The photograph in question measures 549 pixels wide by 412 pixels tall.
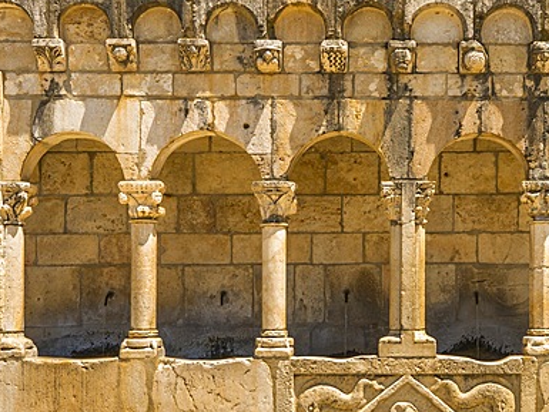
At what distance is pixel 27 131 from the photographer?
671cm

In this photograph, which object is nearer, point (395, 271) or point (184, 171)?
point (395, 271)

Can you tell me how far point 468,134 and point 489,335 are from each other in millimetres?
2105

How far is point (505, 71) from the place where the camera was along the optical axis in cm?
632

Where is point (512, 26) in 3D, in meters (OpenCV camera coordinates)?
(1.87, -1.41, 6.33)

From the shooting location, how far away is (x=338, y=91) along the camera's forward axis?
647 cm

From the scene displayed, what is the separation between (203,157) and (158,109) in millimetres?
1152

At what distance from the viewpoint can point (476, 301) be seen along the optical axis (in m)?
7.43

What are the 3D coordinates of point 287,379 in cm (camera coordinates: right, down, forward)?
(11, 133, 631)

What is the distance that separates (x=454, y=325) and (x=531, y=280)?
4.18 ft

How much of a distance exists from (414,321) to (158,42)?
9.67 feet

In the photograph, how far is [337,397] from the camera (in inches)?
246

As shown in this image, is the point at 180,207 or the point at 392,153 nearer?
the point at 392,153

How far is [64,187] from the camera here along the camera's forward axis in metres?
7.66

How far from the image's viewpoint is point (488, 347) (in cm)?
737

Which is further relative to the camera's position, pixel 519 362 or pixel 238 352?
pixel 238 352

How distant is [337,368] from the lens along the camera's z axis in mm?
6294

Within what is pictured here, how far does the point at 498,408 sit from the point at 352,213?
2.27 m

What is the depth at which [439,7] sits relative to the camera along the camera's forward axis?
6.37 meters

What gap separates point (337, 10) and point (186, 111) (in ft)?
4.64

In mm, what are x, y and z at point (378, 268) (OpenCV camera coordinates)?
(966, 576, 7495)
